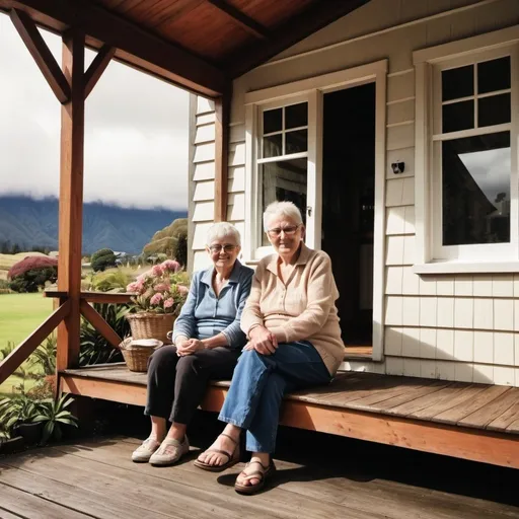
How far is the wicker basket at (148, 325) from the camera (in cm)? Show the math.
Opposite edges: (126, 317), (175, 319)
Real size: about 31.4 cm
Apparent size = sqrt((175 - 126)^2 + (319 - 317)^2) = 49 px
Focal length: about 570 px
Distance = focal length * real size / apparent size = 570 * 31.4 / 49 = 365.3 cm
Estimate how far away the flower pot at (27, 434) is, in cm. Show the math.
Opposite edges: (16, 433), (41, 433)
Real size: about 14.7 cm
Apparent size = 41 - 16 = 25 px
Distance = focal length * real size / apparent size = 570 * 14.7 / 25 = 335.2 cm
